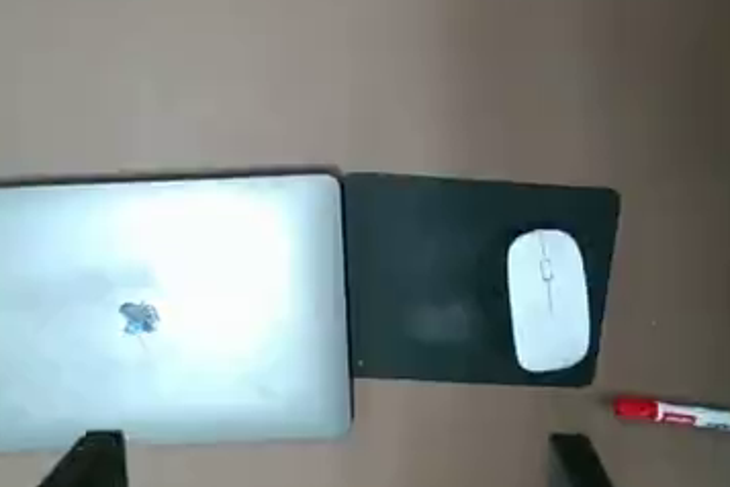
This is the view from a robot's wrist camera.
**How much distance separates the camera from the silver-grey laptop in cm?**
59.5

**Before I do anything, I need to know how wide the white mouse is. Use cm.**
5.8

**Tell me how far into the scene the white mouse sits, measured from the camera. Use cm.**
58.2

